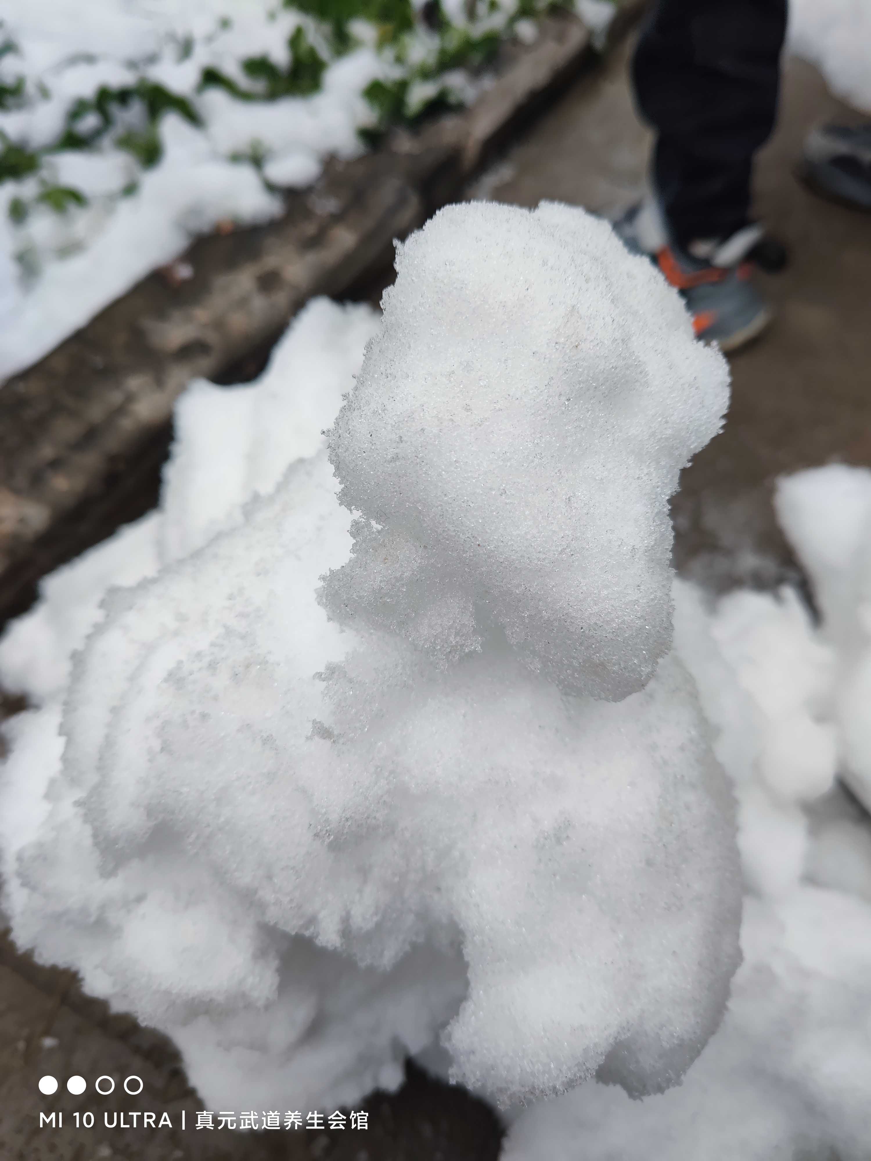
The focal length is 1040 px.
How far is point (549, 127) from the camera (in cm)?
137.0
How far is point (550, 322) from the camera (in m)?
0.58
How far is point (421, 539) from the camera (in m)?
0.60
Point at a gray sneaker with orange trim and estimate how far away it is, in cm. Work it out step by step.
Position in the image: (704, 277)
Opposite edges: (629, 210), (763, 330)
Size in pixels = sqrt((763 - 629)^2 + (330 - 210)^2) = 180 px
Actual size: about 21.0 cm
Depth = focal length * actual size / size in pixels = 1040 * 21.0 / 180 = 121.3 cm
